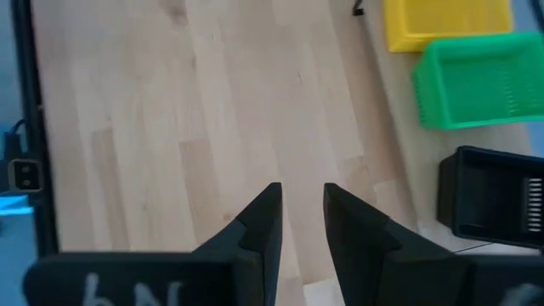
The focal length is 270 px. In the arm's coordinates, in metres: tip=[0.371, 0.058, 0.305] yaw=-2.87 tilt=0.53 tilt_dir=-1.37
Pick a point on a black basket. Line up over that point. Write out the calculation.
Black basket: at (490, 184)
Going straight down, the gripper lands at: (267, 200)
Offset right in the picture: about 0.333 m
Offset up in the picture: about 0.025 m
Picture right, in the arm's axes = (cos(yaw), sin(yaw)) = (cos(-2.87), sin(-2.87)) = (-0.963, -0.268)
Picture up, in the arm's axes = (-sin(yaw), cos(yaw)) = (0.268, -0.963)
Move = offset right * picture right + offset up * picture up = 0.333 * (-0.963, -0.268) + 0.025 * (0.268, -0.963) = (-0.314, -0.113) m
New position = tip + move = (0.371, 0.058) + (-0.314, -0.113) = (0.057, -0.055) m
Length of the move = sqrt((-0.314)^2 + (-0.113)^2) = 0.334 m
Lined up to begin with (within 0.02 m)? 0.334 >= 0.02, so no
